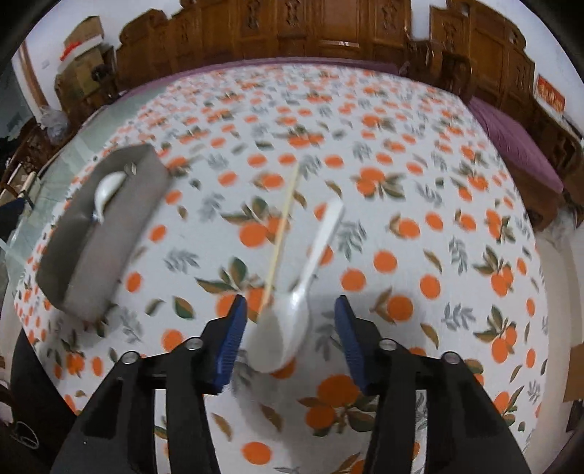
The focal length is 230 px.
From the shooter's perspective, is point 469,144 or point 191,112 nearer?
point 469,144

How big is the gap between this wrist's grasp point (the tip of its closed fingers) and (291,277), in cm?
4.5

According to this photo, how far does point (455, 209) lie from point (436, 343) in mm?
145

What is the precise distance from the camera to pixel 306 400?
12.6 cm

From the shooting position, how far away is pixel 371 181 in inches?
8.57

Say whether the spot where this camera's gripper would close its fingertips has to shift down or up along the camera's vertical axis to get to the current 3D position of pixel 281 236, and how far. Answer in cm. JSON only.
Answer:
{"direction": "up", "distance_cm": 4.5}

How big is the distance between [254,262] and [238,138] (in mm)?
190

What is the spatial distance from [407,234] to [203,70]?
1.371 m

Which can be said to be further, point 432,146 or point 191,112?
point 191,112

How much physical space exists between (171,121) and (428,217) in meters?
0.448

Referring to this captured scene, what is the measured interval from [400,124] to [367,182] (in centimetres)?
16.0

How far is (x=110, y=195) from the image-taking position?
0.200m

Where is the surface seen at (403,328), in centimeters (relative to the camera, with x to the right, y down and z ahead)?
(8.4, 6.2, 14.5)

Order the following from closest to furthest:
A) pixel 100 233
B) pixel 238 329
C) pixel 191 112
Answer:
1. pixel 238 329
2. pixel 100 233
3. pixel 191 112

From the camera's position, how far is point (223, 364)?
0.072 m

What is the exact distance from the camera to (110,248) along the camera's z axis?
0.546ft

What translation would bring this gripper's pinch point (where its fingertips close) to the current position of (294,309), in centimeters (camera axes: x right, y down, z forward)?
(0.1, 0.9, 3.1)

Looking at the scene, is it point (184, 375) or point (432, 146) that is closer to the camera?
point (184, 375)

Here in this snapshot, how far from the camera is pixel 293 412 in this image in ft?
0.402

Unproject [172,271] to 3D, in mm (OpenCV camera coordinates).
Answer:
(-107, 23, 183)

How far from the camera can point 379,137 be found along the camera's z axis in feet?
0.847

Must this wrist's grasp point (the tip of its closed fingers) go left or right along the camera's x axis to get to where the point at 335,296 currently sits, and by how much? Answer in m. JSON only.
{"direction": "right", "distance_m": 0.032}

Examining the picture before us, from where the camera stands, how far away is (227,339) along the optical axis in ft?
0.276

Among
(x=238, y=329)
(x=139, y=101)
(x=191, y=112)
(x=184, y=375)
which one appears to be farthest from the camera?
(x=139, y=101)

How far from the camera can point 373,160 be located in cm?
23.4

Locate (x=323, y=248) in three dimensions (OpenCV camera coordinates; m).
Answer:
(0.027, 0.002, 0.181)

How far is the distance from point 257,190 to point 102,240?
0.164 metres
